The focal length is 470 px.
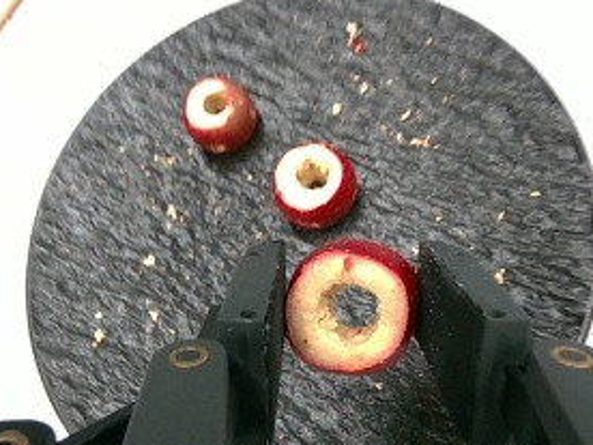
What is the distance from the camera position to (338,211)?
165 mm

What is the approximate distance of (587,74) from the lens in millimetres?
180

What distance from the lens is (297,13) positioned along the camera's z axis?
20.1 cm

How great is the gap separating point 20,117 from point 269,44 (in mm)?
145

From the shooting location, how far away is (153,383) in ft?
0.20

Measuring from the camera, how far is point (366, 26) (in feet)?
0.63

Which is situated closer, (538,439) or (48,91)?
(538,439)

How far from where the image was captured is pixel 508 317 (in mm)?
69

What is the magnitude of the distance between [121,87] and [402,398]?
17.3cm

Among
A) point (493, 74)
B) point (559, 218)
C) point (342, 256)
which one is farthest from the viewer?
point (493, 74)

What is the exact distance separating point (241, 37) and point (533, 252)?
0.15m

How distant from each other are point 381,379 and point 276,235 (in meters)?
0.07

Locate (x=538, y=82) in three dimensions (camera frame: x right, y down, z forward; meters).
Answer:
(0.085, -0.049, 0.161)

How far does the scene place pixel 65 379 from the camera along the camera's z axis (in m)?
0.17

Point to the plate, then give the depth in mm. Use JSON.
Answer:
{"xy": [503, 173], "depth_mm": 160}

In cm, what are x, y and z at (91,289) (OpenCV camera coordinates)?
(-8.1, 2.7, 18.7)

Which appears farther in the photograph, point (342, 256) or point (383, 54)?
point (383, 54)

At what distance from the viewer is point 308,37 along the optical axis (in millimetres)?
199
